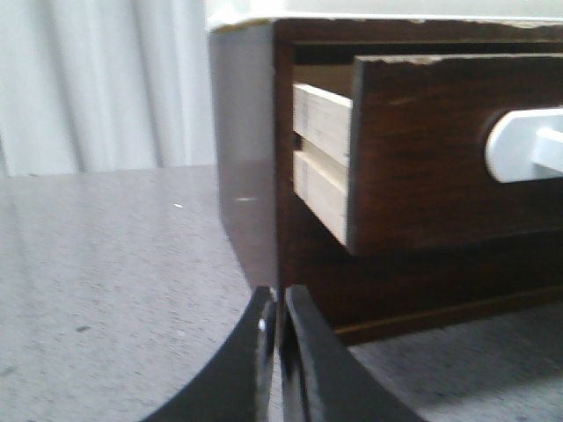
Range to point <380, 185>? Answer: Around 16.7 cm.
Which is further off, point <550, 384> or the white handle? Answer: Point <550, 384>.
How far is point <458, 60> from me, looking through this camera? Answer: Around 15.8 cm.
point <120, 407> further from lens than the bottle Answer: Not in frame.
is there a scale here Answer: No.
